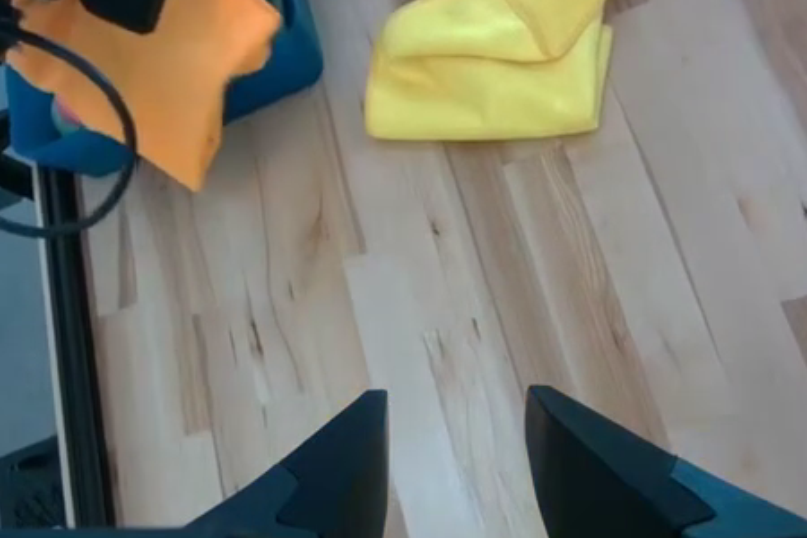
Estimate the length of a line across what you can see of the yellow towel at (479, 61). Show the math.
Actual span ≈ 16.2 cm
Endpoints: (373, 61), (608, 61)
Apparent span = 608 - 373 = 235 px
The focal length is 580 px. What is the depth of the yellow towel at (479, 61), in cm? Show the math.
Depth = focal length · actual span / apparent span = 580 · 16.2 / 235 = 40.0 cm
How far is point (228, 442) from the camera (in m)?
0.432
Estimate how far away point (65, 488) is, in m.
0.443
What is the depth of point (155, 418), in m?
0.452
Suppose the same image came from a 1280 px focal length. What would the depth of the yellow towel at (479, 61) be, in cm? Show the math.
Depth = focal length · actual span / apparent span = 1280 · 16.2 / 235 = 88.2 cm
